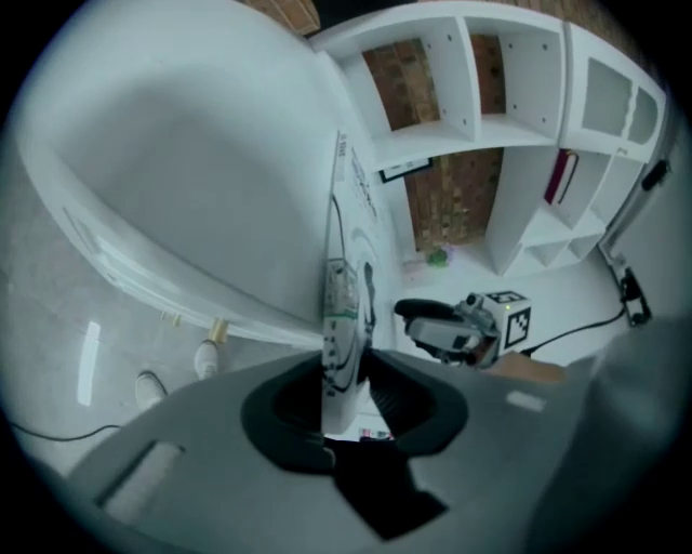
What's the distance from my viewpoint to the spot at (294, 122) (centimetres)? Answer in JSON. Answer: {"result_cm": 7.7}
What's the camera depth reading for the spot at (461, 273) (centimetres)? Answer in JSON. Answer: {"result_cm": 78.9}
Estimate how far the spot at (448, 225) lies from the spot at (400, 212) in the physical scene. Give it in centimetres. Answer in JSON. Answer: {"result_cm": 36.0}
I want the one farther from the camera, the spot at (428, 251) or the spot at (442, 211). Answer in JSON. Answer: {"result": "spot at (428, 251)"}
Distance of the spot at (428, 251) relative to the spot at (294, 122) (centimetres)? Answer in JSON. Answer: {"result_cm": 96.6}
The spot at (463, 242) is how far from the camera (centimetres)? Answer in JSON. Answer: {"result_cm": 91.5}
